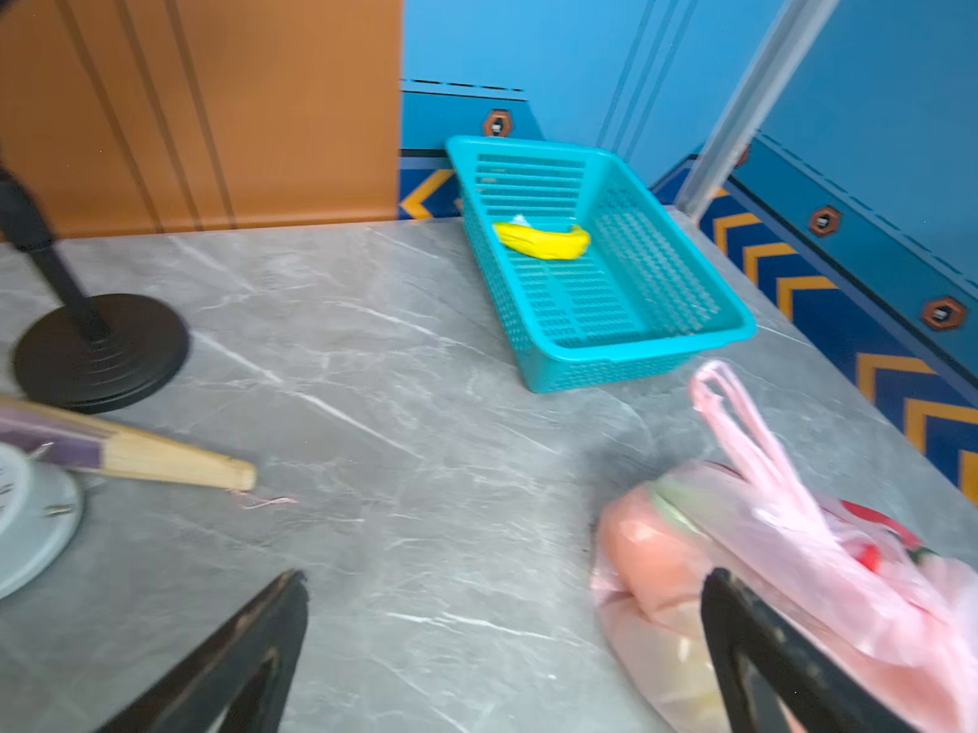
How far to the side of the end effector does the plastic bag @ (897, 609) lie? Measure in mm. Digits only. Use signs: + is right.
+219
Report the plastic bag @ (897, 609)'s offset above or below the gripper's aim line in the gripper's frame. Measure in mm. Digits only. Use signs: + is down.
+130
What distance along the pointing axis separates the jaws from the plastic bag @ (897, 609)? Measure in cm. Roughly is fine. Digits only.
8
